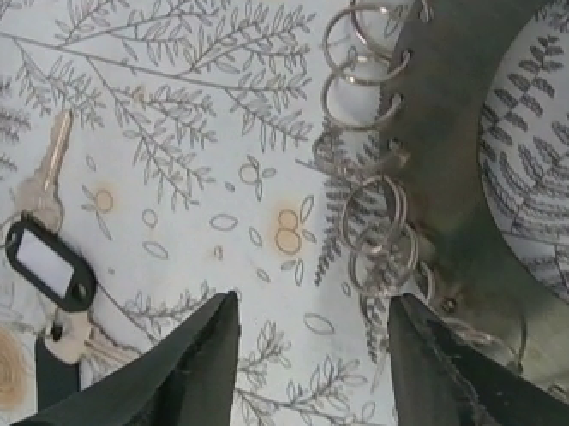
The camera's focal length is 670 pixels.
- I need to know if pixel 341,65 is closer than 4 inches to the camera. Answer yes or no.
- No
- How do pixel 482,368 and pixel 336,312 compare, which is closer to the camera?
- Pixel 482,368 is nearer the lens.
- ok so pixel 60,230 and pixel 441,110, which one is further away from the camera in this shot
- Pixel 60,230 is further.
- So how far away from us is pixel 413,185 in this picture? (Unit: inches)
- I'd say 7.1 inches.
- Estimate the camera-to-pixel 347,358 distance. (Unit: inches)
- 7.8 inches, roughly.
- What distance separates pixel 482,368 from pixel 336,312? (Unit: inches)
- roughly 3.9 inches
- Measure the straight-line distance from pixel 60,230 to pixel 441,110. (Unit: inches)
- About 6.1 inches apart.
